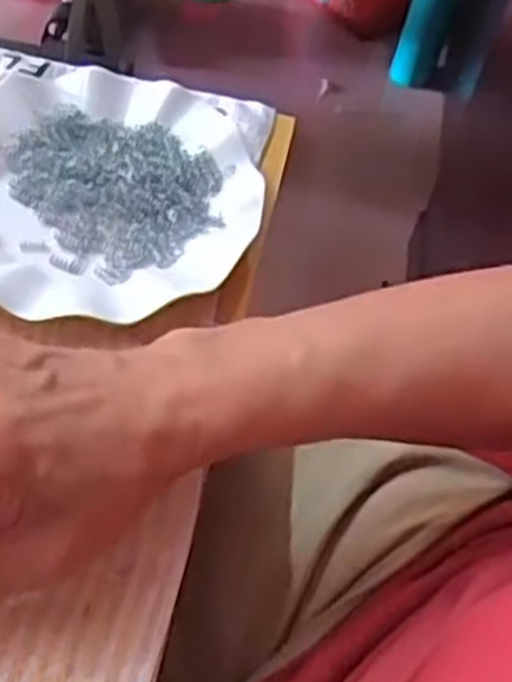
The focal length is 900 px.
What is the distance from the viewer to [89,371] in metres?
0.34

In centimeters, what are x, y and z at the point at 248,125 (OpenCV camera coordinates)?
(-0.6, -13.2, 55.0)

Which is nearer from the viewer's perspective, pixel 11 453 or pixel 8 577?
pixel 11 453

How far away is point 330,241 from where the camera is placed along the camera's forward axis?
115.7 centimetres

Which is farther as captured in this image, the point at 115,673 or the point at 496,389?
the point at 496,389

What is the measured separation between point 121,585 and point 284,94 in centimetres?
115.9

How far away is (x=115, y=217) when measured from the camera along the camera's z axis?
18.64 inches

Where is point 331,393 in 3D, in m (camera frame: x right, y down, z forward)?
(0.028, 0.020, 0.361)

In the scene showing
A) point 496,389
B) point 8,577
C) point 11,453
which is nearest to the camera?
point 11,453

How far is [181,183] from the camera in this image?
487 mm

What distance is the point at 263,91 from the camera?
1.42m

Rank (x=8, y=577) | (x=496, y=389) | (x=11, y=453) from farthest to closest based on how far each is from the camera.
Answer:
1. (x=496, y=389)
2. (x=8, y=577)
3. (x=11, y=453)

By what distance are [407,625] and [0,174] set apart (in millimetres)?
306

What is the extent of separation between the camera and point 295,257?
3.708 feet

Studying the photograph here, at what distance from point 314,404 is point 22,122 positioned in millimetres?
256

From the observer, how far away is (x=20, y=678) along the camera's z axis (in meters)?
0.34

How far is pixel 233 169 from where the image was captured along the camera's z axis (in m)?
0.50

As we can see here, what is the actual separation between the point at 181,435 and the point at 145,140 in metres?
0.22

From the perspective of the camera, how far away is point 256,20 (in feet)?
4.90

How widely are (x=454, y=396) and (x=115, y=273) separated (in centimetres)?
17.8

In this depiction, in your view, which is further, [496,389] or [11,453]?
[496,389]

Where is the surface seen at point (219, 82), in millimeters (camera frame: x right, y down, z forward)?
(-60, -416, 1438)

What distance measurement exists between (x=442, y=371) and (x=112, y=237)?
0.19 metres
